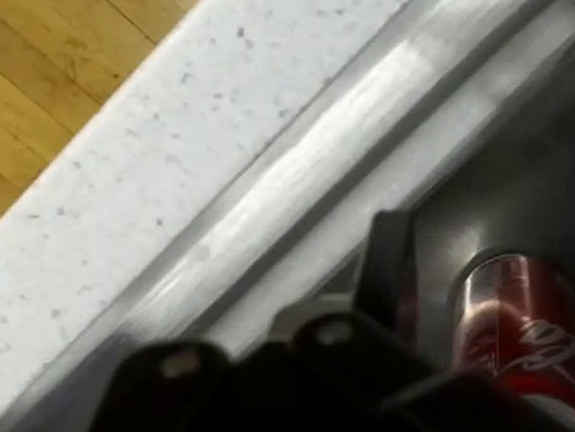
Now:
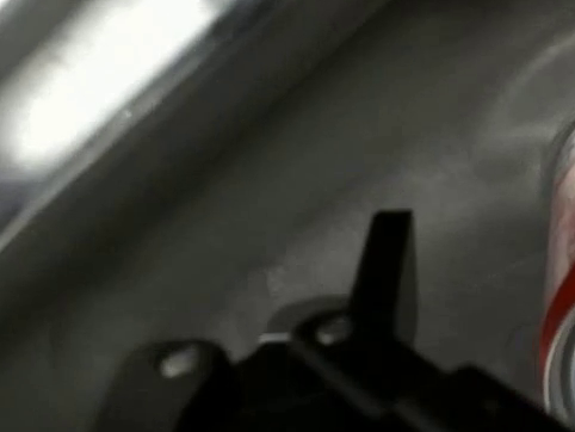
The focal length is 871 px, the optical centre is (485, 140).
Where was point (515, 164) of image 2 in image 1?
[430, 302]
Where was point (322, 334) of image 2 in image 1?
on the gripper
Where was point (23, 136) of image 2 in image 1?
hidden
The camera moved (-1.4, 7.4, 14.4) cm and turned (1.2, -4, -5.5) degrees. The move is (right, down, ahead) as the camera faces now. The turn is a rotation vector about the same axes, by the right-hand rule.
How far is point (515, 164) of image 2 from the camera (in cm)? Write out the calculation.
Same point in image 1: (430, 302)
Lens distortion: small
Without the rotation = (430, 302) rotated by (-1.2, 4, 5.5) degrees = (475, 317)
Disparity in y = 317 - 164 = 153 px
Pixels from centre = 317 - 140 = 177 px
Depth = (focal length * move down - pixels from centre * move ahead) / disparity = (871 * 7.4 - 177 * 14.4) / 153 = (6445.4 - 2548.8) / 153 = 3896.6 / 153 = 25.5 cm
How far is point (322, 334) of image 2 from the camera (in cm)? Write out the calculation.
Same point in image 1: it moves with the camera, so can't triangulate
Depth ≈ 11.3 cm
